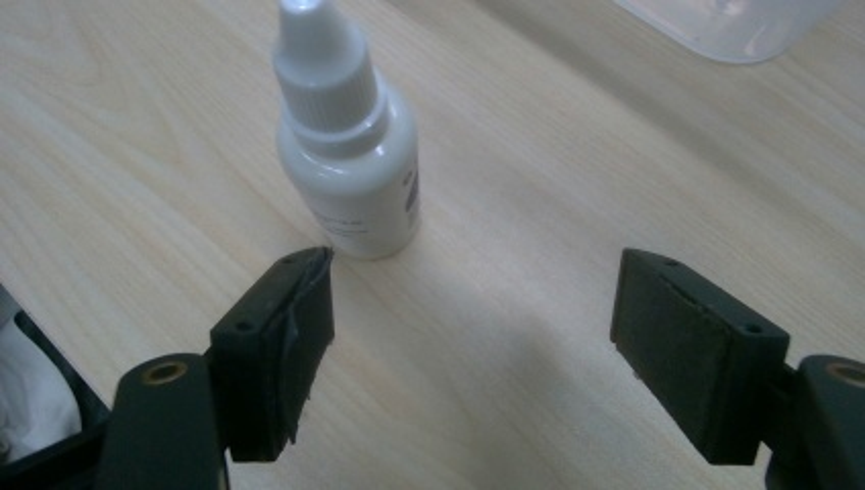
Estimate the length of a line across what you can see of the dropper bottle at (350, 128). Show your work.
Actual span ≈ 2.9 cm
Edge pixels: (277, 132), (416, 125)
Span in pixels = √((416 − 277)² + (132 − 125)²) = 139 px
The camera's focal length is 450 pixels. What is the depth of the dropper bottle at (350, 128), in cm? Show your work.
Distance = focal length × actual span ÷ span in pixels = 450 × 2.9 ÷ 139 = 9.4 cm
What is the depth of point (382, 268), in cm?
13.8
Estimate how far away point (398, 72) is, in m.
0.157
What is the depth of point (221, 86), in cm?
15.5
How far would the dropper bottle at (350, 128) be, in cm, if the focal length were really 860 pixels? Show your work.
Distance = focal length × actual span ÷ span in pixels = 860 × 2.9 ÷ 139 = 17.9 cm
